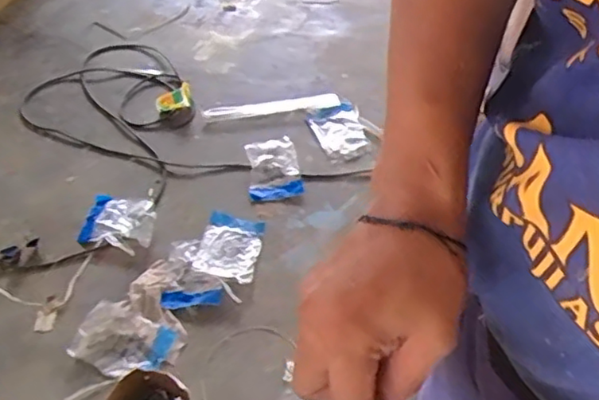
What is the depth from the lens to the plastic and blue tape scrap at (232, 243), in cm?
144.0
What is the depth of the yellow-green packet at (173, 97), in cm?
175.3
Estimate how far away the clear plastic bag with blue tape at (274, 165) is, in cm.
159.6
